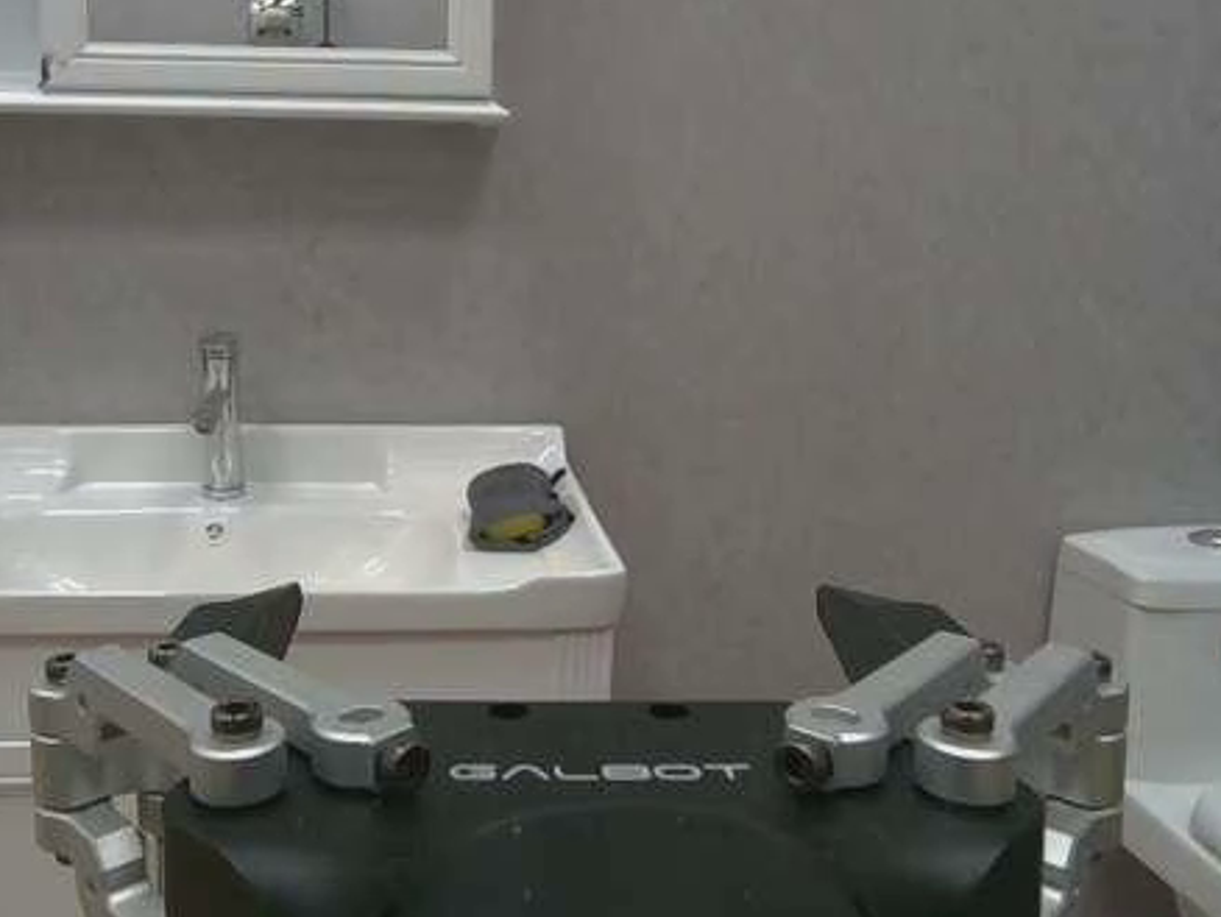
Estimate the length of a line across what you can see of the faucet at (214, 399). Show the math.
Physical size ~ 19.5 cm
Edge pixels: (212, 332), (219, 497)
Size in pixels = sqrt((219 - 212)**2 + (497 - 332)**2) = 165 px
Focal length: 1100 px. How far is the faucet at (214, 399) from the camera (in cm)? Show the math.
Distance = focal length * physical size / size in pixels = 1100 * 19.5 / 165 = 130.0 cm
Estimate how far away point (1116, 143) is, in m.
1.385
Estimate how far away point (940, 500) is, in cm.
144.1
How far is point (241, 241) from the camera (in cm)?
131.2
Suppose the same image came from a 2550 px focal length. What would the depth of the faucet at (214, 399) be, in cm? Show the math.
Distance = focal length * physical size / size in pixels = 2550 * 19.5 / 165 = 301.4 cm
